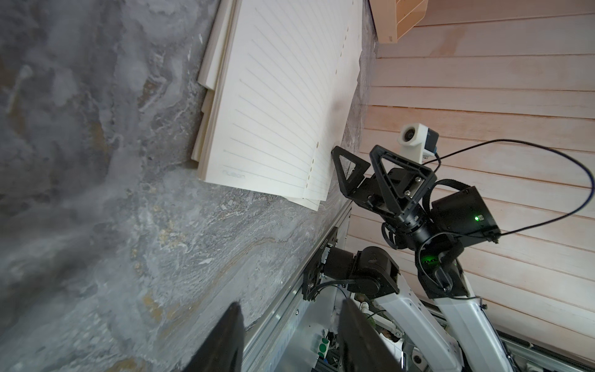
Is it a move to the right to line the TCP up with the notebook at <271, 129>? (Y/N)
N

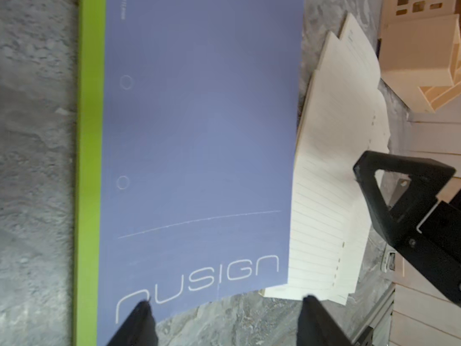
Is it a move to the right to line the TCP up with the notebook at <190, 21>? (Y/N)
N

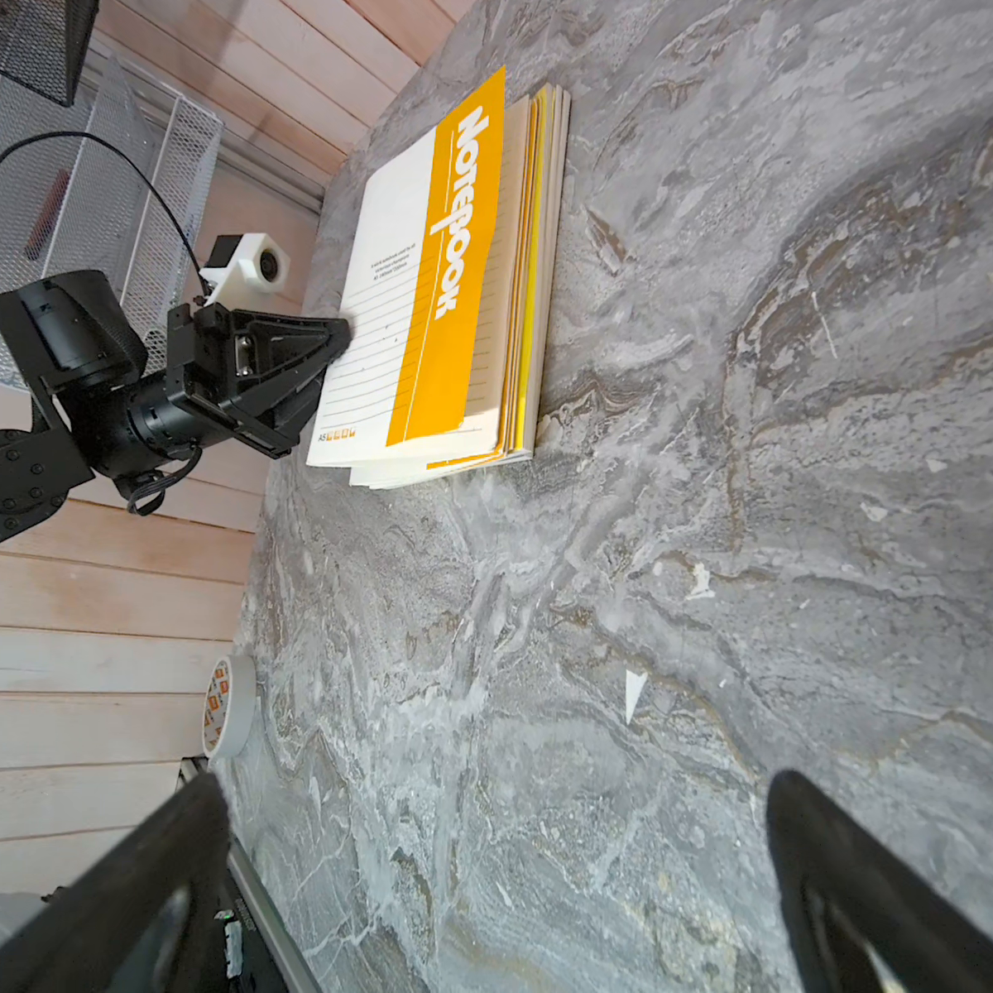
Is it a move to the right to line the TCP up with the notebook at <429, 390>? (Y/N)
N

